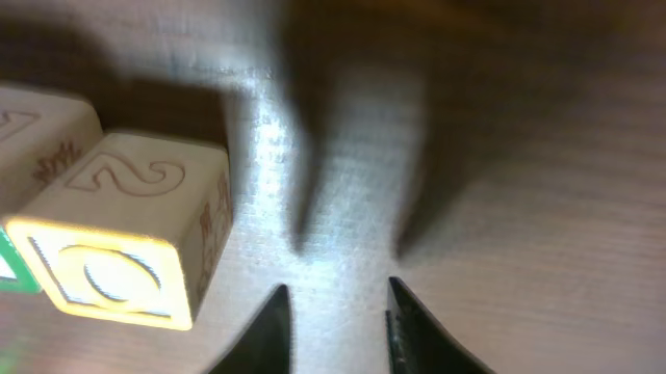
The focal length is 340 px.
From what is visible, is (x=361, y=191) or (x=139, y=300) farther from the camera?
(x=361, y=191)

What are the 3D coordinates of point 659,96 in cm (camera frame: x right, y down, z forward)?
(6.5, -1.8, 6.6)

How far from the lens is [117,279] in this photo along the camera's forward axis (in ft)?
0.203

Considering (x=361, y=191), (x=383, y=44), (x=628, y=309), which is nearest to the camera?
(x=383, y=44)

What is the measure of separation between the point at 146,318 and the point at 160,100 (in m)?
0.046

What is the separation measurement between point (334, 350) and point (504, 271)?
7.6 cm

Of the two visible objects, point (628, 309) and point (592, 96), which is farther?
point (628, 309)

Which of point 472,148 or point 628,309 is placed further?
point 628,309

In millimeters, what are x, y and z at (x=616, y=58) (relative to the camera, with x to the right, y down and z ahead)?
(53, -24, 62)

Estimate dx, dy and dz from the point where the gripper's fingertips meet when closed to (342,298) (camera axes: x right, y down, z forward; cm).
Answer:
(0.5, 0.4, 2.0)

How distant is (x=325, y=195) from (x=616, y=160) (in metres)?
0.067

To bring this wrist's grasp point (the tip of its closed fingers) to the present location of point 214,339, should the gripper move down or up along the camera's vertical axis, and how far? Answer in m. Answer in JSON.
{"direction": "down", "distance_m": 0.029}

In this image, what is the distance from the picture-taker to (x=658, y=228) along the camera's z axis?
0.285 ft

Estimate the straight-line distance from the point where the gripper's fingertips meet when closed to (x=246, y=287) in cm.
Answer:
3.5

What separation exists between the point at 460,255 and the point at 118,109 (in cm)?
9.6

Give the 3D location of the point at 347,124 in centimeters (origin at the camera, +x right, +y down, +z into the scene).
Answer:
(0.4, -1.3, 7.4)

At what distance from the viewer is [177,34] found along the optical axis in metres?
0.064

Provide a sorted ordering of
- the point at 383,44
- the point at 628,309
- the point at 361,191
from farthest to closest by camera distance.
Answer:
1. the point at 628,309
2. the point at 361,191
3. the point at 383,44

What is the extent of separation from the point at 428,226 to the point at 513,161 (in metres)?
0.027

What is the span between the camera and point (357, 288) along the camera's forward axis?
4.37 inches

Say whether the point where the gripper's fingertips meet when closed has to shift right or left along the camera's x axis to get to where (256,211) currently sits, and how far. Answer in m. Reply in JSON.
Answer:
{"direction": "left", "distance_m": 0.020}

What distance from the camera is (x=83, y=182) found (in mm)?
63

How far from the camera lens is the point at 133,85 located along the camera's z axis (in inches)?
2.81

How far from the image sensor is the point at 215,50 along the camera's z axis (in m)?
0.066

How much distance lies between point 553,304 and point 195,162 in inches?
4.65

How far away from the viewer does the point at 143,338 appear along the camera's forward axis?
0.143m

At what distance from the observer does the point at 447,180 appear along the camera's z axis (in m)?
0.082
